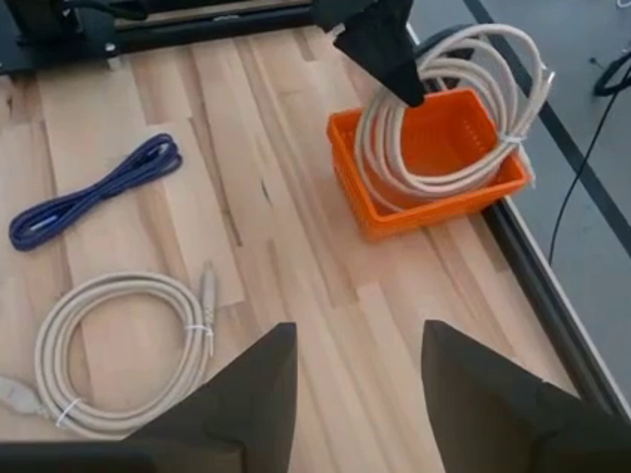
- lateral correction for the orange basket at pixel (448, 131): right
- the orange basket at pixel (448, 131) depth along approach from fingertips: 41.5 cm
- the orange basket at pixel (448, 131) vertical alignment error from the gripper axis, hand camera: 0.5 cm up
